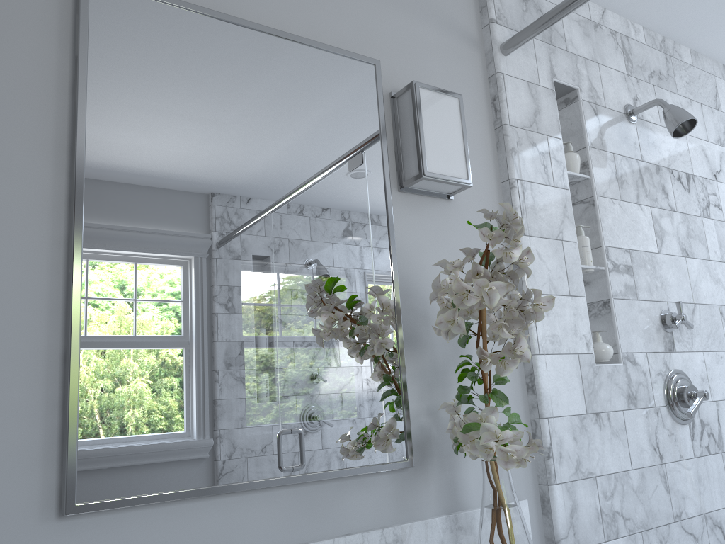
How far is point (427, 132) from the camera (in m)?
1.539
